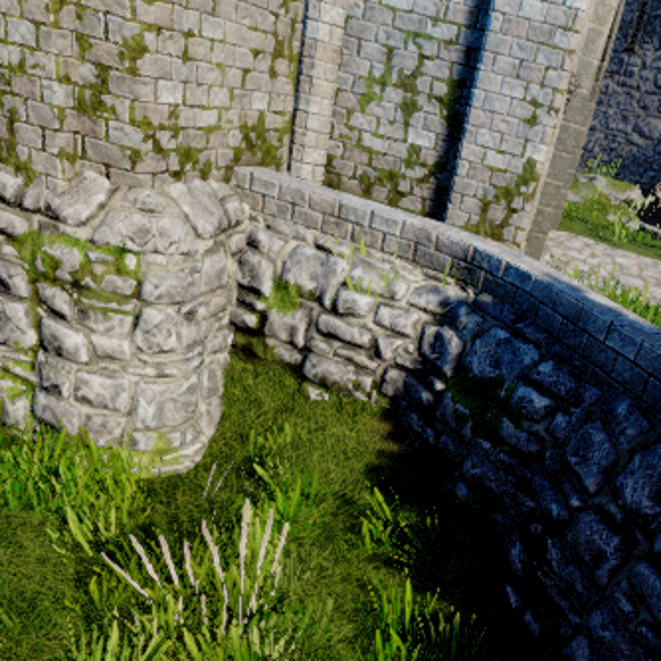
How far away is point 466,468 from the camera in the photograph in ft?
17.0

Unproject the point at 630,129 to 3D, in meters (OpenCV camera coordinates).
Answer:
(12.68, -8.36, 26.35)

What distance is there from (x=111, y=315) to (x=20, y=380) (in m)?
1.27

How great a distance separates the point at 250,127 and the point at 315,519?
429 centimetres

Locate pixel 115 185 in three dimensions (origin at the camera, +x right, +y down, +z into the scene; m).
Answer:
(-1.76, -1.18, 6.15)

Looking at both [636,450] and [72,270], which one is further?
[72,270]

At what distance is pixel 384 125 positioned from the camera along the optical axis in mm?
8096

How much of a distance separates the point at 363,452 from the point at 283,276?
195 centimetres

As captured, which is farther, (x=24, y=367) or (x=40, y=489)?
(x=24, y=367)

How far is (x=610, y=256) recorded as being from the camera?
1077 cm

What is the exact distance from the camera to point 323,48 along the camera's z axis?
7.92 metres

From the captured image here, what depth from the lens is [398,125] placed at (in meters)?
8.03

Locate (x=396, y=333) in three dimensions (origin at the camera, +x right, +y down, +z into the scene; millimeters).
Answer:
(666, 56, 6131)

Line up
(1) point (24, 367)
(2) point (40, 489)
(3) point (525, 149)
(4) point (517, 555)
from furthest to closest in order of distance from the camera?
(3) point (525, 149) → (1) point (24, 367) → (2) point (40, 489) → (4) point (517, 555)

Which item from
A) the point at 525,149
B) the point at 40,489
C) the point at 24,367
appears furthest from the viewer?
the point at 525,149

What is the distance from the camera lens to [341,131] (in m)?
8.33

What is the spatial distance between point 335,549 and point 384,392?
1593 mm

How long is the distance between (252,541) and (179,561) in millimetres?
584

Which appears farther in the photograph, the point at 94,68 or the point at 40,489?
the point at 94,68

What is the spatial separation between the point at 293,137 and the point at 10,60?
10.2 ft

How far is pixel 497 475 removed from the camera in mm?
4888

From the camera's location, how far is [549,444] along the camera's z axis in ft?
14.9

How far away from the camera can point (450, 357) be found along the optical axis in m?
5.60
